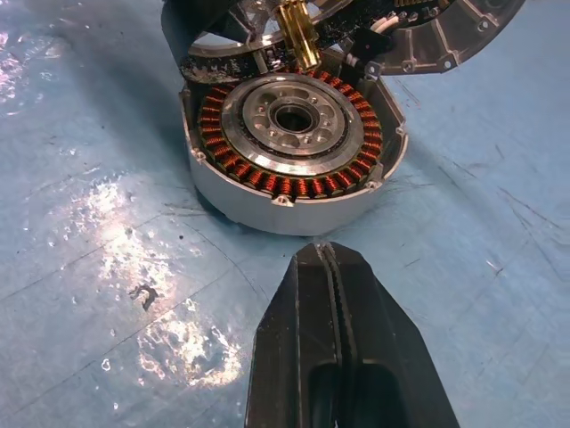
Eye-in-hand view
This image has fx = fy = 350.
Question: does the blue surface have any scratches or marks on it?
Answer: yes, it does

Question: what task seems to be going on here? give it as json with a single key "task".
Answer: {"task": "taking apart or putting together an electric motor"}

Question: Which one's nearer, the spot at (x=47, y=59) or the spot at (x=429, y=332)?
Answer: the spot at (x=429, y=332)

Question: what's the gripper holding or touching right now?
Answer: nothing that can be seen

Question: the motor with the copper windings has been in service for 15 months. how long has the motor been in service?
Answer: it's been in service for 15 months.

